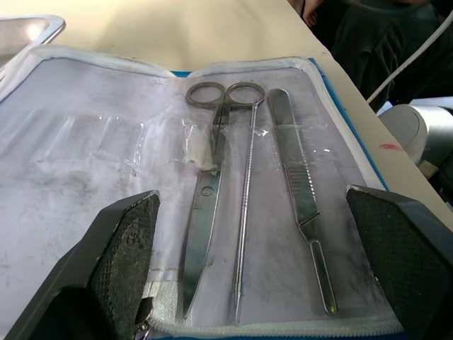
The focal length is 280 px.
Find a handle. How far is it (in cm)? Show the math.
Position in the image: (324, 283)
Edge pixels: (313, 241), (332, 315)
Size in pixels = √((332 - 313)² + (315 - 241)²) = 76 px
Physical size ≈ 2.3 cm
Distance = focal length × physical size / size in pixels = 280 × 2.3 / 76 = 8.5 cm
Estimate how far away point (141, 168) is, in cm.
11.7
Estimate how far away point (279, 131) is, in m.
0.134
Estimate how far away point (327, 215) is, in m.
0.100
